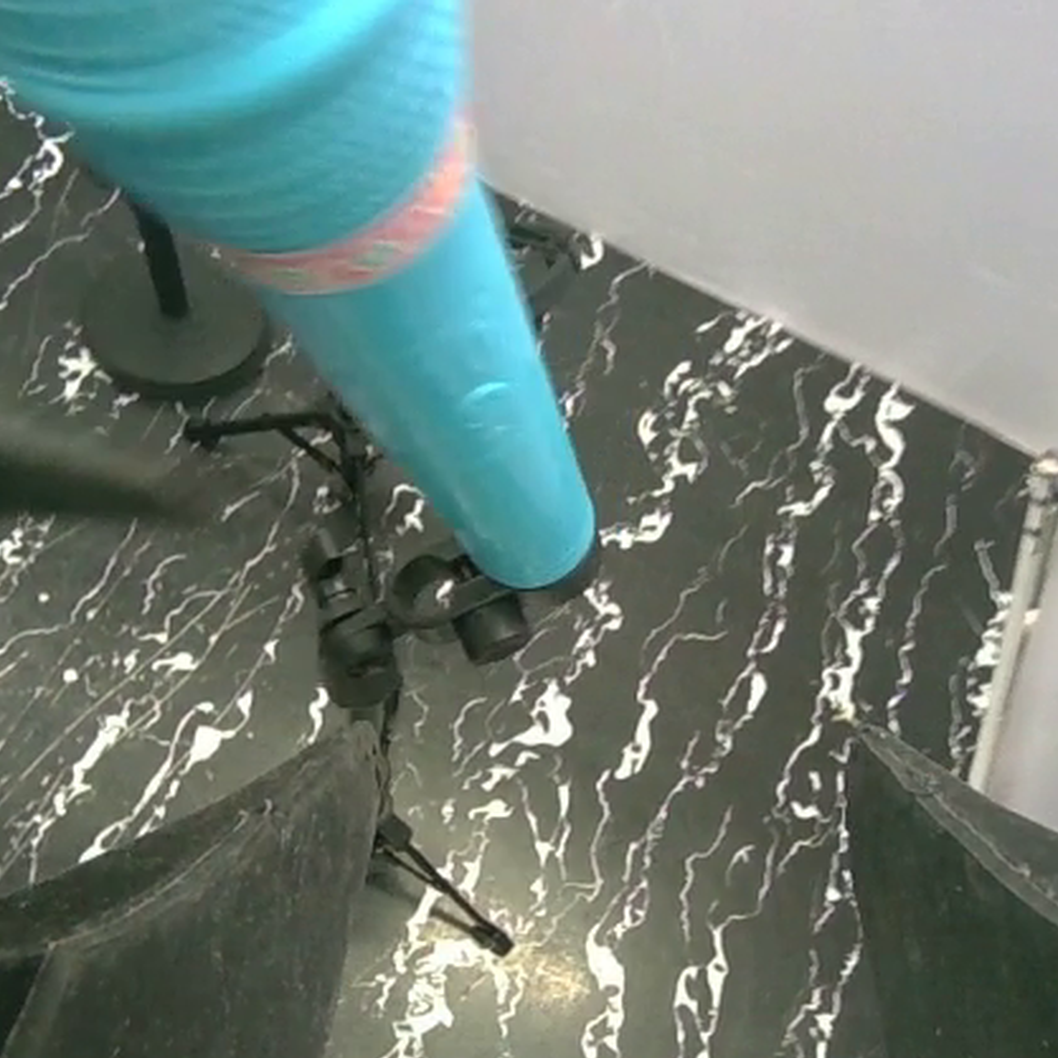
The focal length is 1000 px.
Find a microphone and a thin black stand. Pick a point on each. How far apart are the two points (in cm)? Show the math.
Microphone: pixel (298, 133), depth ≈ 9.1 cm
Thin black stand: pixel (173, 328), depth ≈ 60.8 cm
Gap in the image plane ≈ 27.8 cm
Depth gap = 60.8 - 9.1 = 51.7 cm
Total distance = √(gap in the image plane² + depth gap²) = √(27.8² + 51.7²) = 58.7 cm
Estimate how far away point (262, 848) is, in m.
0.101
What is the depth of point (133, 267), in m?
0.627
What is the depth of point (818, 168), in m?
0.632
